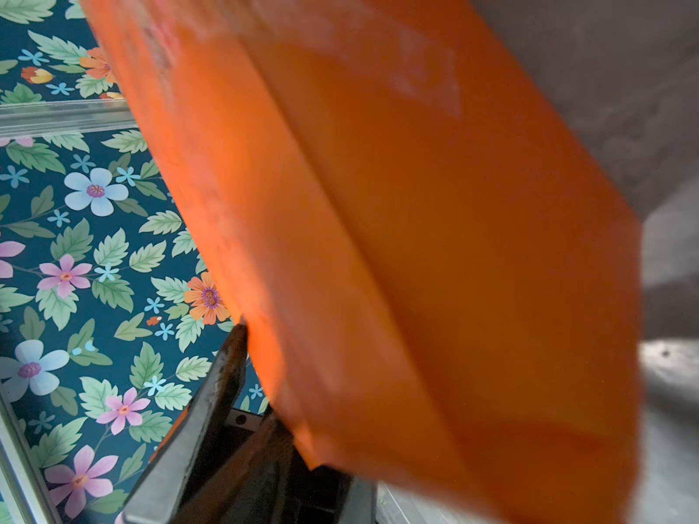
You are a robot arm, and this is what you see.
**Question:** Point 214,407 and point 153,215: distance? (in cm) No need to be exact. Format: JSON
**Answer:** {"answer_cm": 65}

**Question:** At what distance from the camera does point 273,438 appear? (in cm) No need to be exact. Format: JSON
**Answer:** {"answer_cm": 10}

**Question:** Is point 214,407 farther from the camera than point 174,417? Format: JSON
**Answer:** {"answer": false}

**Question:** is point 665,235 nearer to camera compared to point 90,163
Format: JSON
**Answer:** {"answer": true}

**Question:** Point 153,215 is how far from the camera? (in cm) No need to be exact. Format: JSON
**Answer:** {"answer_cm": 66}

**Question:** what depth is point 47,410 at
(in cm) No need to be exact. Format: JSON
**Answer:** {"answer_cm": 57}

